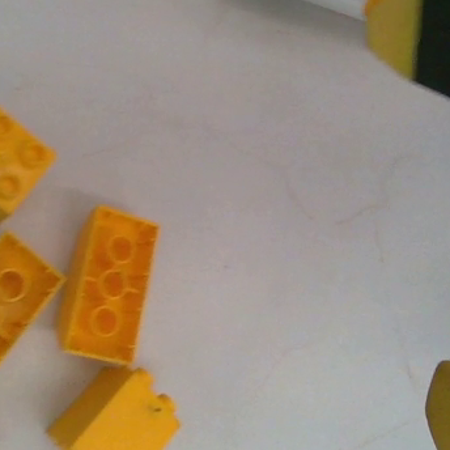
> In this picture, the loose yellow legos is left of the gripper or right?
left
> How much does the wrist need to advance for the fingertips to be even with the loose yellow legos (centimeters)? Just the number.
11.9
